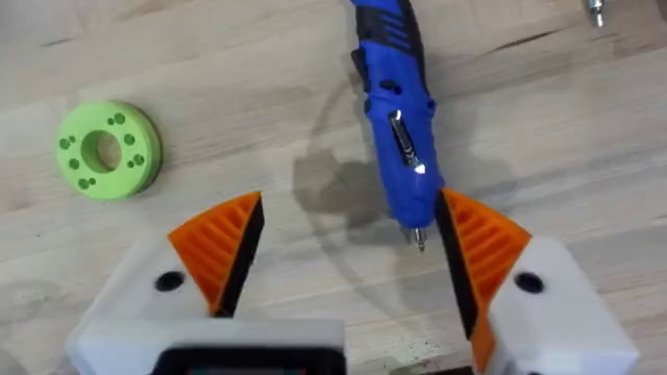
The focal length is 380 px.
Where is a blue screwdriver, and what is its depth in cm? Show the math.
Position in the image: (388, 56)
Opposite edges: (372, 128), (432, 115)
Apparent size = √((432 − 372)² + (128 − 115)²) = 61 px
Actual size ≈ 4.8 cm
Depth = focal length × actual size / apparent size = 380 × 4.8 / 61 = 29.9 cm
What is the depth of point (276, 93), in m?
0.340
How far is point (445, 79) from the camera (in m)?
0.327
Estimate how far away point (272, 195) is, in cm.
35.4
